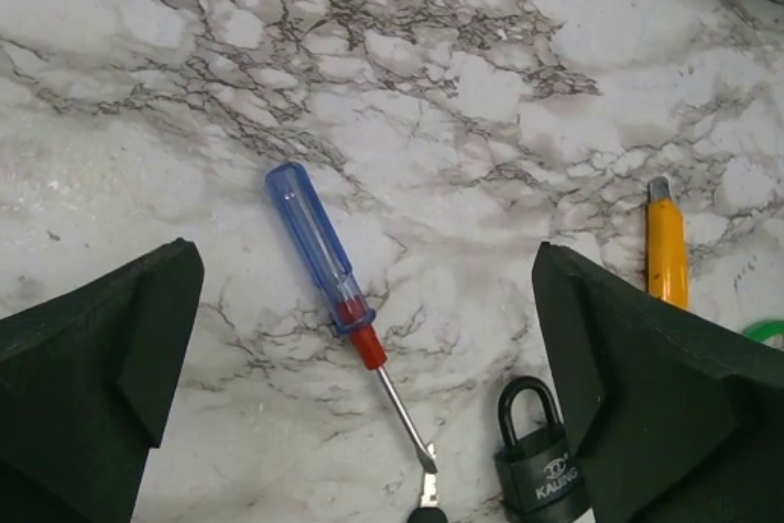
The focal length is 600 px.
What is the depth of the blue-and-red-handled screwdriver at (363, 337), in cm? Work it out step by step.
Real size ≈ 19.1 cm
Edge pixels: (280, 166), (429, 472)
Size in the image = √((429 − 280)² + (472 − 166)²) = 340 px
Depth = focal length × real size ÷ size in the image = 600 × 19.1 ÷ 340 = 33.7 cm
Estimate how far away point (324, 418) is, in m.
0.32
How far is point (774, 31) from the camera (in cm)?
52.9
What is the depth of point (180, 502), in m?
0.29
